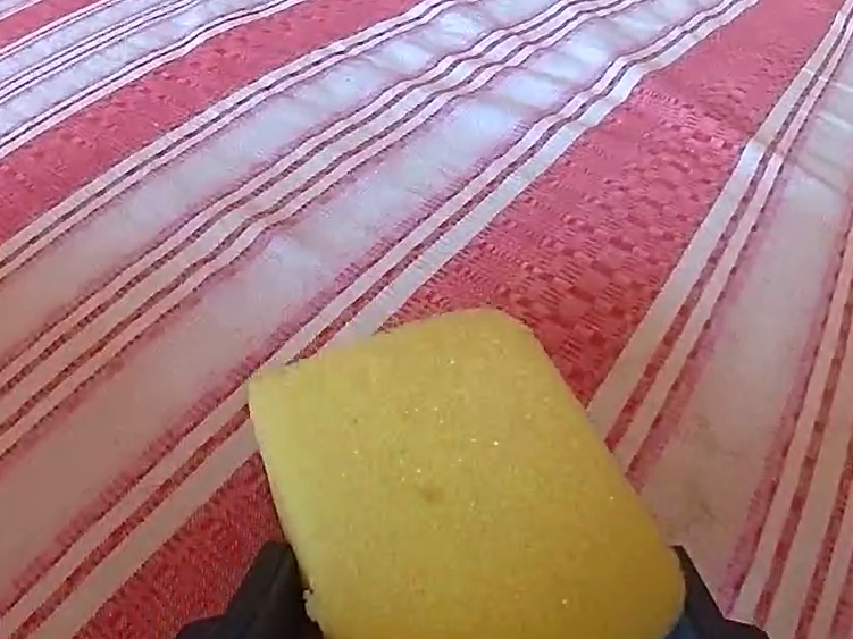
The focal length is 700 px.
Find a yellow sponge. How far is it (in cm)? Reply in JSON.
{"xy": [463, 528], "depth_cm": 9.8}
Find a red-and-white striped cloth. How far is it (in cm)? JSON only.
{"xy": [691, 142], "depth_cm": 24.7}
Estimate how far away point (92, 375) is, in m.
0.152
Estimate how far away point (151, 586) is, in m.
0.121
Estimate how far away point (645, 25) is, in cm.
32.6
